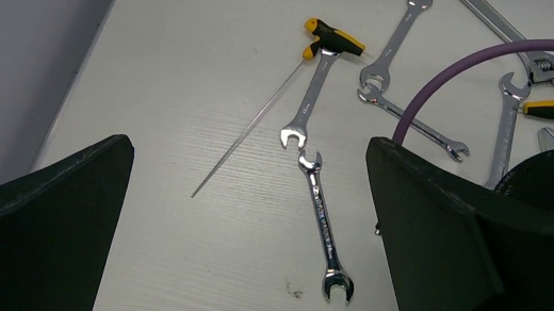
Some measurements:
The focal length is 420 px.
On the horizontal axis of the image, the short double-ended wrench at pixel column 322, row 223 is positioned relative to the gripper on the right.
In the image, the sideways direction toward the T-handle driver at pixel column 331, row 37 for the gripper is right.
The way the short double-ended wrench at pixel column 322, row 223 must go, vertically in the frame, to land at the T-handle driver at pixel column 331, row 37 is up.
